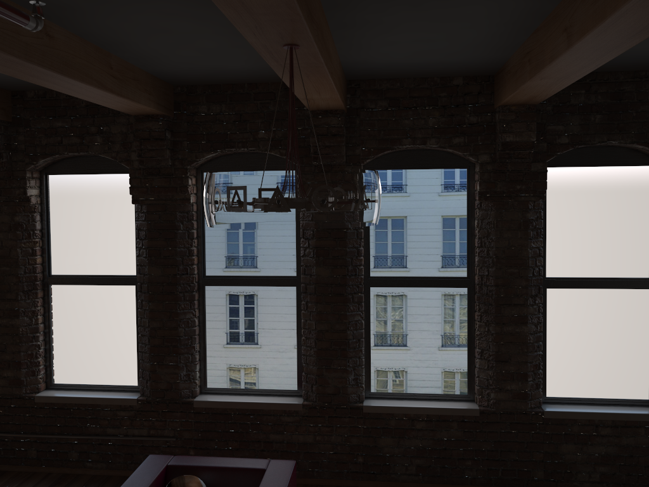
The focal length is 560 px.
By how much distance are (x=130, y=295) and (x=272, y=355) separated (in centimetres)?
140

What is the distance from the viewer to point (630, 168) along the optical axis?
4.60 metres

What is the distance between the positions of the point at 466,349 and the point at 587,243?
1.34m

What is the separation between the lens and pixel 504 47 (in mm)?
3635

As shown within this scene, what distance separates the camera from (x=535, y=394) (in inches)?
181

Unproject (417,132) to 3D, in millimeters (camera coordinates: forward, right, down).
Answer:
(4539, 756, -684)

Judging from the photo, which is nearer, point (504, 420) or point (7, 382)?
point (504, 420)

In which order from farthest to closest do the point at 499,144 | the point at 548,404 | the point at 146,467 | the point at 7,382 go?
the point at 7,382 > the point at 548,404 > the point at 499,144 > the point at 146,467

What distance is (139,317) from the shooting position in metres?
4.97

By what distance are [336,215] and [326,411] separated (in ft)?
9.87

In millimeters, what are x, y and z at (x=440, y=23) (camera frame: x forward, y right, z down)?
(3112, 645, -1073)

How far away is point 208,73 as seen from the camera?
431 cm

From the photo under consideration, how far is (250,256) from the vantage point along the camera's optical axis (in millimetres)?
4968

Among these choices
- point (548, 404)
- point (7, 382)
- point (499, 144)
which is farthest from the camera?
point (7, 382)

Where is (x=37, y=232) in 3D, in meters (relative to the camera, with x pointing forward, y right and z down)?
(5.07, -2.59, 0.13)

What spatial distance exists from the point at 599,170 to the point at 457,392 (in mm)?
2204

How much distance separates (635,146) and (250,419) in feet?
12.7

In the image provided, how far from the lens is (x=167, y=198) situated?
4835mm

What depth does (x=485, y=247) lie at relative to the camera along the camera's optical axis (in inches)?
181

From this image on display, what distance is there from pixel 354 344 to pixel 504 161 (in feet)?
6.33

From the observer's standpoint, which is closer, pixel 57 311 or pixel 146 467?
pixel 146 467

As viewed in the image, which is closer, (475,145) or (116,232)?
(475,145)

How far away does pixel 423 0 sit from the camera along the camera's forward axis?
108 inches
